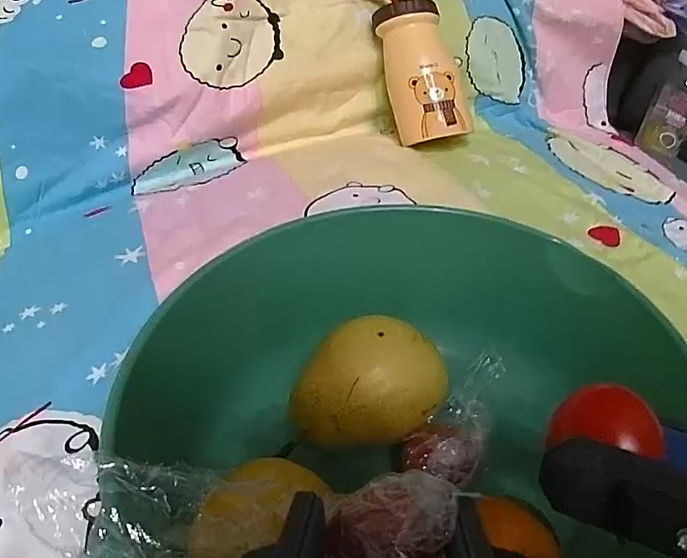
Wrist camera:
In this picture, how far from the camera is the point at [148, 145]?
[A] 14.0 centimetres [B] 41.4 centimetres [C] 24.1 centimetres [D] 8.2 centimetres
[B]
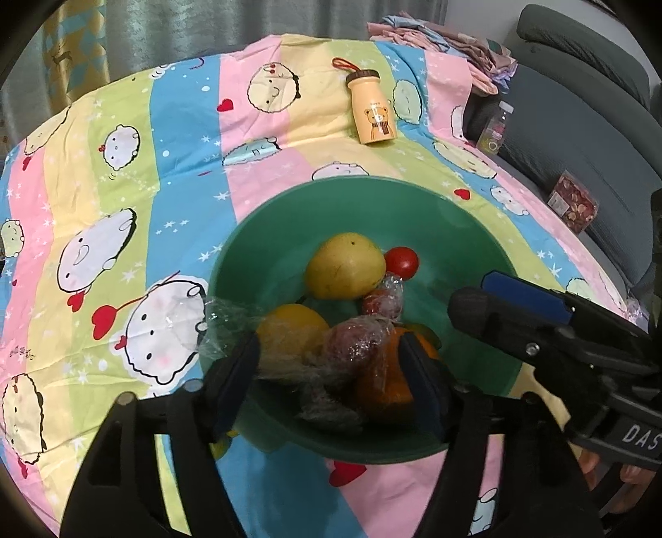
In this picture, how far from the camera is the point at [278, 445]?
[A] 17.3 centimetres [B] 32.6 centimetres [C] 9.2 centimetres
[C]
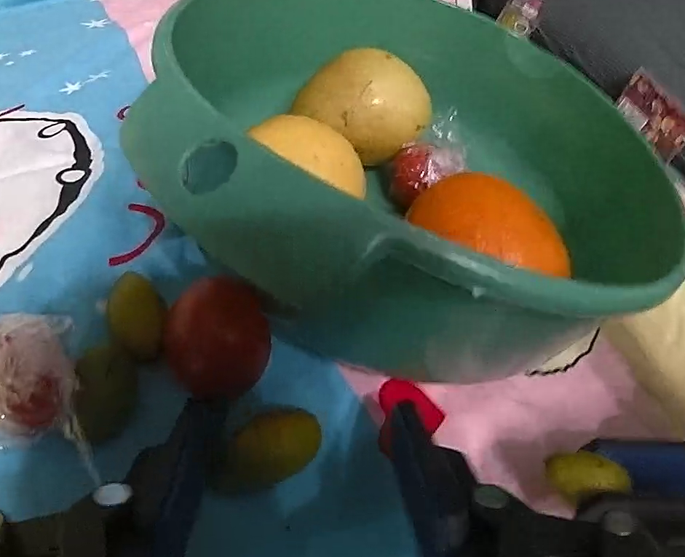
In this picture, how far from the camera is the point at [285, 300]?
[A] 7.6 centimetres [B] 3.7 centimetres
[A]
